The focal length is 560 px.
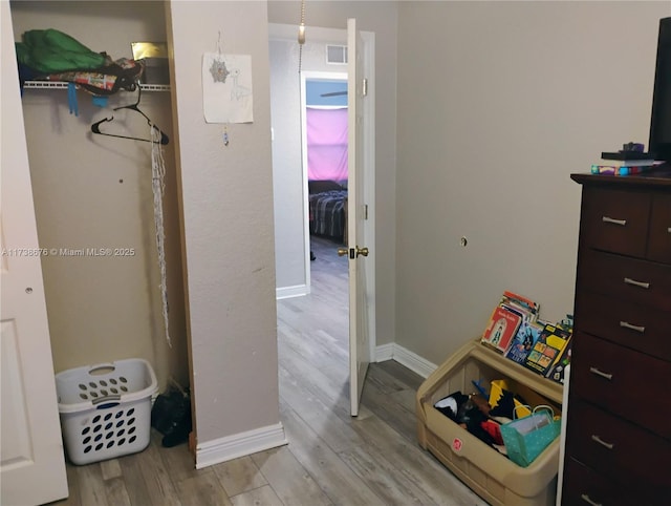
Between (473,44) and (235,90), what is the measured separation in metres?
1.23

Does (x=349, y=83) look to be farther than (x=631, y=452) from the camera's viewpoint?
Yes

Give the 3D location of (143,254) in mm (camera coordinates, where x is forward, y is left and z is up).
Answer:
(2746, 950, -8)

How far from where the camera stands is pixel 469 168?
282 centimetres

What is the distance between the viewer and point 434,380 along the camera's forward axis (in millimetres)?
2570

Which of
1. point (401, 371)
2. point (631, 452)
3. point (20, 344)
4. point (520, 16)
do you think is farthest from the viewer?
point (401, 371)

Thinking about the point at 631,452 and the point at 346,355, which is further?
the point at 346,355

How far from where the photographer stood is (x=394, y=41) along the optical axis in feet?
10.6

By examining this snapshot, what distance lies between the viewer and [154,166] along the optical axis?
8.47ft

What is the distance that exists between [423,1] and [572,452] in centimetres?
235

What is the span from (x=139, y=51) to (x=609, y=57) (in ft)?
6.51

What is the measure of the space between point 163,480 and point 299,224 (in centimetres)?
291

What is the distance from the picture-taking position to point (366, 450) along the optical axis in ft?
8.39

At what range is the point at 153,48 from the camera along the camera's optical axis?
2543 millimetres

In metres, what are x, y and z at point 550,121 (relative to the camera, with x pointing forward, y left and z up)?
(2.36, -0.91, 0.56)

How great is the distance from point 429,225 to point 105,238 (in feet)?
5.59

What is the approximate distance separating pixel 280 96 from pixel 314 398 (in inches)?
105

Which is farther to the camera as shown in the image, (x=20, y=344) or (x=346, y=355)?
(x=346, y=355)

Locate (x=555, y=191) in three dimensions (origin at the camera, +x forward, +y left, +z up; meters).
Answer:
(2.37, -0.94, 0.26)

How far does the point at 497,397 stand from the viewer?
8.28 feet

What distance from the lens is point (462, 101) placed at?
2.82 meters

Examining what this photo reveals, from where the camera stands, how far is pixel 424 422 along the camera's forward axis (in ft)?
8.20

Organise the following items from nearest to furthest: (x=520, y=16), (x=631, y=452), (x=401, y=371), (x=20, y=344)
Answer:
1. (x=631, y=452)
2. (x=20, y=344)
3. (x=520, y=16)
4. (x=401, y=371)
